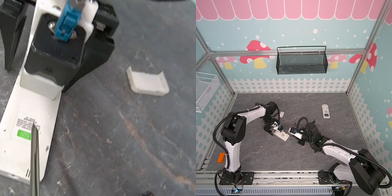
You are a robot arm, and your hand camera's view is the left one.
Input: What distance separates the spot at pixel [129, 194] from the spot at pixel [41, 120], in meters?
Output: roughly 0.117 meters
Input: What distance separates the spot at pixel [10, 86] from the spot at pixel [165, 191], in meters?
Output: roughly 0.205 meters
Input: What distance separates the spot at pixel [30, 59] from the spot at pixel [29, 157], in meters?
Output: roughly 0.104 meters
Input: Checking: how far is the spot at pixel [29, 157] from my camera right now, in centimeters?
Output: roughly 19.4 centimeters
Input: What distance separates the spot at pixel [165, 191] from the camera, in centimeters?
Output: roughly 26.9 centimeters
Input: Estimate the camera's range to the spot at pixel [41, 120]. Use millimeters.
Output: roughly 218 millimeters
